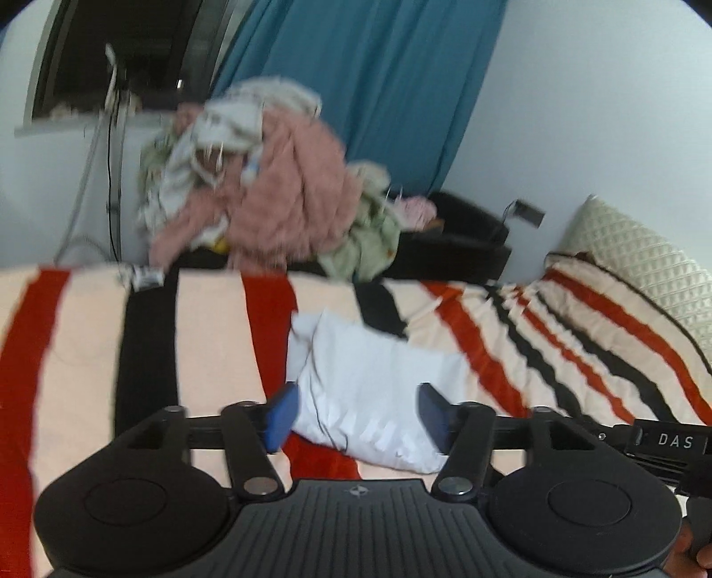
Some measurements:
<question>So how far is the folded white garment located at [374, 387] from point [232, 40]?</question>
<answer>Roughly 1.664 m.</answer>
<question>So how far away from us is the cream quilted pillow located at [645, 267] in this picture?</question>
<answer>Roughly 0.890 m.</answer>
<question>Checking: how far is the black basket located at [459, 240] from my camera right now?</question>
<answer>Roughly 1.286 m.</answer>
